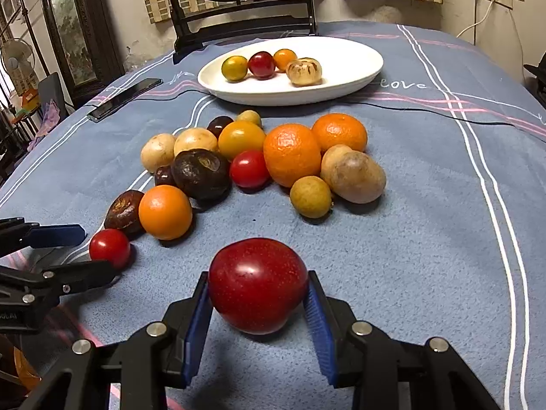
Ranking the objects by how close they appear to the image's bottom edge, closest first, does the large tan fruit at (356, 178) rank above the phone?
Yes.
Imagine looking back at the camera from the far side of the scene. Would the phone be on your left or right compared to the small orange at (291, 148)?
Right.
Moving the phone which way, right or left, would make it less off-centre in the picture?
Right.
